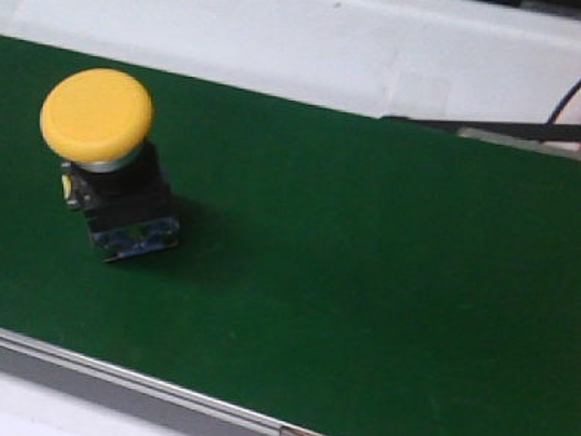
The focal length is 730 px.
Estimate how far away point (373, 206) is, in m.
0.308
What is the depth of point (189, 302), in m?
0.295
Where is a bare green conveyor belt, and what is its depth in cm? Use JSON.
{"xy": [391, 287], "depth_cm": 29.1}
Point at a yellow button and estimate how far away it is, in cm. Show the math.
Position in the image: (99, 113)
Edges: (42, 115), (151, 115)
Apparent size = 151 - 42 = 109 px
Physical size ≈ 3.5 cm
Distance from the camera = focal length × physical size / apparent size = 730 × 3.5 / 109 = 23.4 cm
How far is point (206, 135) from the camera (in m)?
0.330
